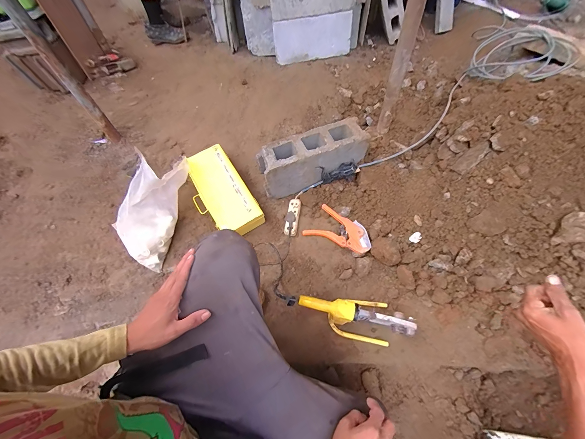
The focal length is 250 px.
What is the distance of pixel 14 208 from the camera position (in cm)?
110.4

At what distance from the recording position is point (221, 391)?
428 millimetres

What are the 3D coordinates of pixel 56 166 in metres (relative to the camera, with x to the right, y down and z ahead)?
(-1.098, -0.245, 1.164)

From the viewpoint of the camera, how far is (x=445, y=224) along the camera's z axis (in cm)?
79.3

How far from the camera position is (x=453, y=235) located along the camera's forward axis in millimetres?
779

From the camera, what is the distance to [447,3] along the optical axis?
1.40 m

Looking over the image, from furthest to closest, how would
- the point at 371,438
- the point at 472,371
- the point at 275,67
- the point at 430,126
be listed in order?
the point at 275,67 > the point at 430,126 > the point at 472,371 > the point at 371,438

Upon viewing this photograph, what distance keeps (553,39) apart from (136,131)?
69.13 inches

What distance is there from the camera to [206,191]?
940 mm

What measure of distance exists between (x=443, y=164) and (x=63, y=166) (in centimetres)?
162.2

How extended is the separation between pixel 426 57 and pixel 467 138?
2.650 ft

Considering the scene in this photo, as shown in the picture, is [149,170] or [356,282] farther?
[356,282]

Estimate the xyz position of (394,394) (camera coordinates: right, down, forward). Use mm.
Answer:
(276, 474, 678)

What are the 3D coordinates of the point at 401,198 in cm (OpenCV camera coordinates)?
(37.4, -7.2, 85.9)

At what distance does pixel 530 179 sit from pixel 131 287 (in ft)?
4.28

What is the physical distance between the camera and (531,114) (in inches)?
29.24

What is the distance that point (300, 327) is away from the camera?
0.78m

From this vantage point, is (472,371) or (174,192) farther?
(174,192)

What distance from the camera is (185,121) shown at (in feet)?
3.84

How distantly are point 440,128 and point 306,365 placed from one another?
36.70 inches

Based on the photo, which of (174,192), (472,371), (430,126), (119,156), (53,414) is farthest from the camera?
(119,156)

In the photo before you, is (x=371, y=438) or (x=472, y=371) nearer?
(x=371, y=438)

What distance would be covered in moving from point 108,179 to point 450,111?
1429 millimetres
